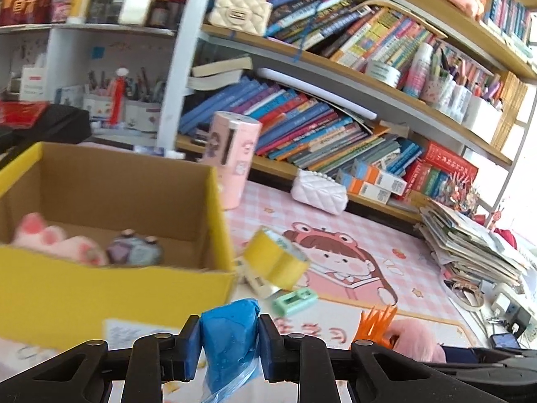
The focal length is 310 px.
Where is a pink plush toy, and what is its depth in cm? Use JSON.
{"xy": [33, 235], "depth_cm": 24.5}
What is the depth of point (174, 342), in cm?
10.2
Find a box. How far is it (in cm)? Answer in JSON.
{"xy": [363, 171], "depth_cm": 69.2}
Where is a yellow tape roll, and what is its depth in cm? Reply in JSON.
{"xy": [269, 253], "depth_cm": 35.4}
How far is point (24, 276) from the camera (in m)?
0.184
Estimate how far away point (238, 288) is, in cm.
37.8
